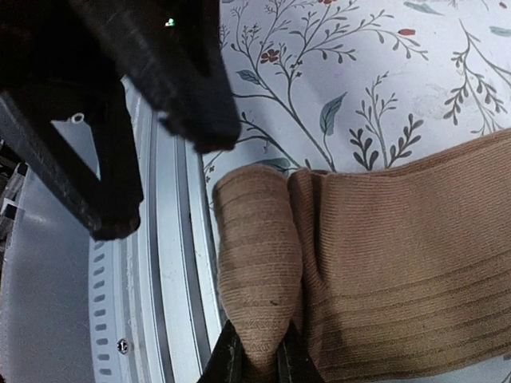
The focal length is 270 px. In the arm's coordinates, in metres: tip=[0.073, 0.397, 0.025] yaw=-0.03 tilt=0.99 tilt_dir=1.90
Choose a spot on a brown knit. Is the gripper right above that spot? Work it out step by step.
Brown knit: at (387, 262)
Going straight down, the gripper lands at: (260, 328)
Offset right in the picture ≈ 0.048 m
Offset up in the picture ≈ 0.020 m
Picture right, in the arm's axes = (cos(yaw), sin(yaw)) = (cos(-0.03), sin(-0.03)) = (1.000, -0.030)
Picture up, in the arm's axes = (-sin(yaw), cos(yaw)) = (0.030, 1.000)
Move = offset right × picture right + offset up × picture up = 0.048 × (1.000, -0.030) + 0.020 × (0.030, 1.000) = (0.049, 0.019) m
Target = tip + move = (0.073, 0.397) + (0.049, 0.019) = (0.122, 0.416) m
Distance to move = √(0.049² + 0.019²) = 0.053 m
Lined up (within 0.02 m)? 0.053 ≥ 0.02, so no
